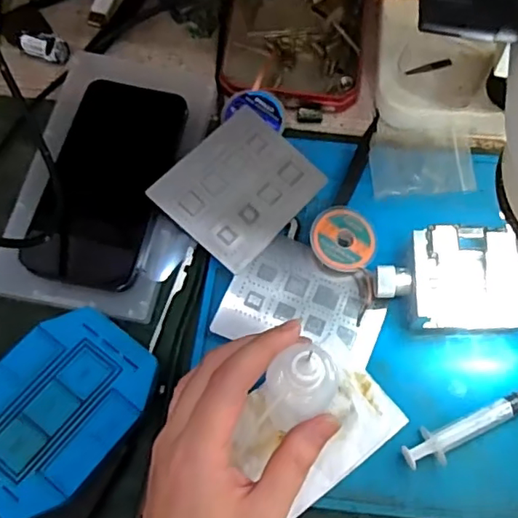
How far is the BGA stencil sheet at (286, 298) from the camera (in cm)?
36.0
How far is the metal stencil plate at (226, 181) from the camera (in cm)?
37.5
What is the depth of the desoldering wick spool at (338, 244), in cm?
36.9
